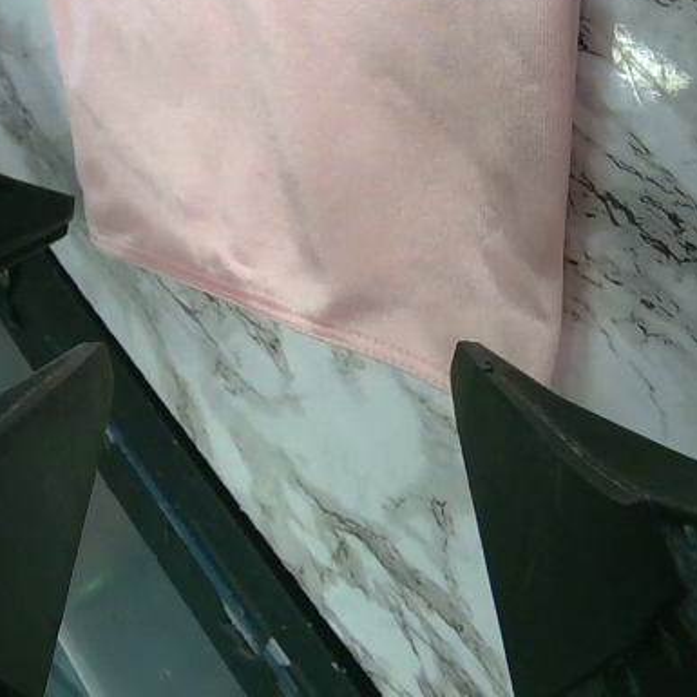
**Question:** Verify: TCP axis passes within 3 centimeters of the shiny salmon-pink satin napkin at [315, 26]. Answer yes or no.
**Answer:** yes

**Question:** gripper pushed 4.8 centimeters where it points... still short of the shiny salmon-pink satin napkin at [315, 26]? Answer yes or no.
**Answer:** yes

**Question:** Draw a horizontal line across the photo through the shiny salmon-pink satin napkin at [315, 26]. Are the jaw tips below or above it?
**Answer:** below

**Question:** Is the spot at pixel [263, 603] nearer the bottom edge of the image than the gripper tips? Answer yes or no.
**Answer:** yes

